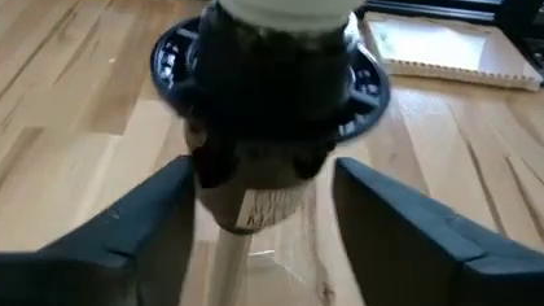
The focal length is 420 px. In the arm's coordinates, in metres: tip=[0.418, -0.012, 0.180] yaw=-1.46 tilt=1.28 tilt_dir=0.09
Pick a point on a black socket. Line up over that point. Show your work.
Black socket: at (271, 113)
Going straight down, the gripper lands at: (254, 176)
Error right in the picture ≈ -0.001 m
Error up in the picture ≈ -0.013 m, after correcting for the viewing angle (in raw pixels, the point is above the landing spot)
Picture right, in the arm's axes = (cos(yaw), sin(yaw)) = (cos(-1.46), sin(-1.46)) = (0.111, -0.994)
Picture up, in the arm's axes = (-sin(yaw), cos(yaw)) = (0.994, 0.111)
Move = error right × picture right + error up × picture up = -0.001 × (0.111, -0.994) + (-0.013) × (0.994, 0.111) = (-0.013, 0.000) m
Goal = tip + move = (0.418, -0.012) + (-0.013, 0.000) = (0.405, -0.012) m
Distance to move = √((-0.013)² + 0.000²) = 0.013 m
Lined up before the move (within 0.02 m)? 0.013 < 0.02, so yes
